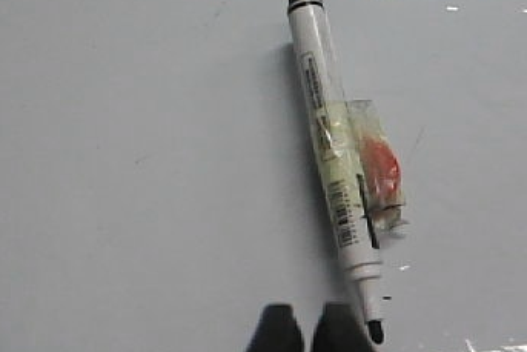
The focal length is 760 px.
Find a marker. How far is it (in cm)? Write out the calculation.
Pixel: (334, 146)
Opposite edges: (318, 171), (360, 161)
Size in the image = sqrt((360 - 318)**2 + (171 - 161)**2) = 43 px
Physical size ~ 1.6 cm
Distance from the camera = focal length * physical size / size in the image = 760 * 1.6 / 43 = 28.3 cm
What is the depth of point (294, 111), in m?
0.308
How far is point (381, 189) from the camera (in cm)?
28.0
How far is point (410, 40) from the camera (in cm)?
31.5
